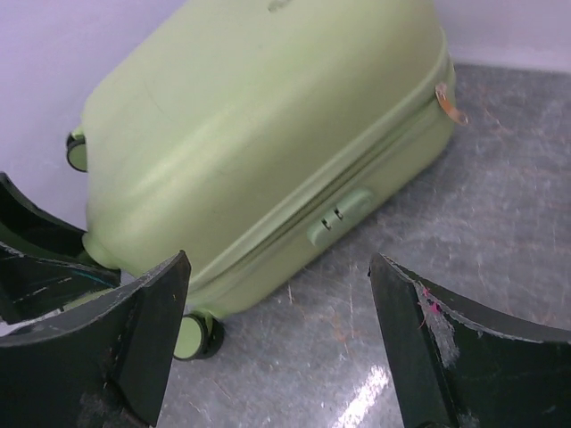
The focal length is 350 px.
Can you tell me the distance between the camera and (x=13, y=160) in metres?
0.58

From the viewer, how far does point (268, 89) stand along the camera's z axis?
285mm

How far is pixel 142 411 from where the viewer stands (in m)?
0.10

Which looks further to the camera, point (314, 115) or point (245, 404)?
point (245, 404)

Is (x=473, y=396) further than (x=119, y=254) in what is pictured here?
No

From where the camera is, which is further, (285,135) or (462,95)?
(462,95)

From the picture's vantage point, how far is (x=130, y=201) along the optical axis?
0.985 ft

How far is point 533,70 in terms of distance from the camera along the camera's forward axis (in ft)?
1.40

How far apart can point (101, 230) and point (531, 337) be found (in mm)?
325

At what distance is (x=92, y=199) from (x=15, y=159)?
38.7 cm

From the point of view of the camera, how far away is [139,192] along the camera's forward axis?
29.8 cm

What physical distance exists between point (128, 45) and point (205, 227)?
1.577 feet

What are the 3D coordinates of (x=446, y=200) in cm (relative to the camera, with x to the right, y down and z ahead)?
(18.6, -1.7, 39.8)

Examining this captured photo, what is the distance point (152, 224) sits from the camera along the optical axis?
0.994 ft

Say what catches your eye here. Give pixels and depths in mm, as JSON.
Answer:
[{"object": "luggage", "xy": [268, 134], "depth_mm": 287}]

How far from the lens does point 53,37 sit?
21.64 inches

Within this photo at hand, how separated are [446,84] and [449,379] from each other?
31.5 cm

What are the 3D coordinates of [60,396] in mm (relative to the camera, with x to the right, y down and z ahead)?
(-41, 33, 63)
